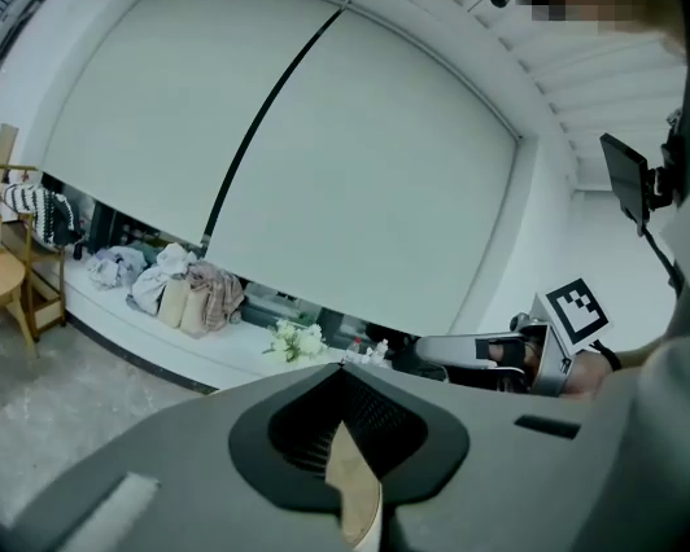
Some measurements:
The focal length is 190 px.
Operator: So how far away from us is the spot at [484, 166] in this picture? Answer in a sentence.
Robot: The distance from the camera to the spot at [484, 166] is 120.5 centimetres.
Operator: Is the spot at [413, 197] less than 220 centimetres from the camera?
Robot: Yes
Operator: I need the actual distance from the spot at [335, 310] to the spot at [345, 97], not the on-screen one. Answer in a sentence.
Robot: distance from the spot at [335, 310] to the spot at [345, 97] is roughly 124.0 centimetres
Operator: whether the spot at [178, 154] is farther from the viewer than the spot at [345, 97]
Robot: No
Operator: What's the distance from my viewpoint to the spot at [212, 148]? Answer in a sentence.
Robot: The range from the camera to the spot at [212, 148] is 77.6 centimetres.
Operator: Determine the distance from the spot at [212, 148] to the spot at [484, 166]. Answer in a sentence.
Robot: Measured in 3D, the distance from the spot at [212, 148] to the spot at [484, 166] is 181.2 centimetres.
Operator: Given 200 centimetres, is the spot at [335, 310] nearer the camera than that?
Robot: Yes
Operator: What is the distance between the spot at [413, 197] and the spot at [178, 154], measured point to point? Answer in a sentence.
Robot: The Euclidean distance from the spot at [413, 197] to the spot at [178, 154] measures 134.5 centimetres.
